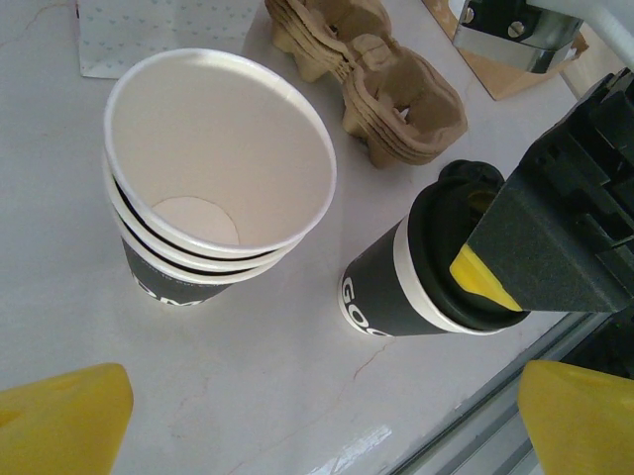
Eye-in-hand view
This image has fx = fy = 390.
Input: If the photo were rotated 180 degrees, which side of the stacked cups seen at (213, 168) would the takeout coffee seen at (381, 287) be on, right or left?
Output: left
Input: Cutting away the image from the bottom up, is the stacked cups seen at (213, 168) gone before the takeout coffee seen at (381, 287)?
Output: no
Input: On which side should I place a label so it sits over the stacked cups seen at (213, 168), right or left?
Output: left
